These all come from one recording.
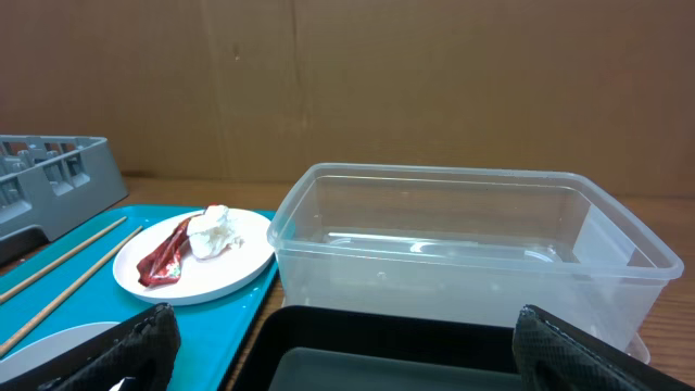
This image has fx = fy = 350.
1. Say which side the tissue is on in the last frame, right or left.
left
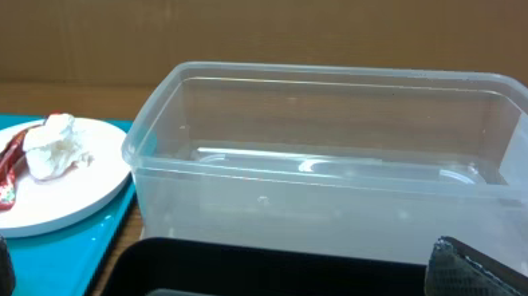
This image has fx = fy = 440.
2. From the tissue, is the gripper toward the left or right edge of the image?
right
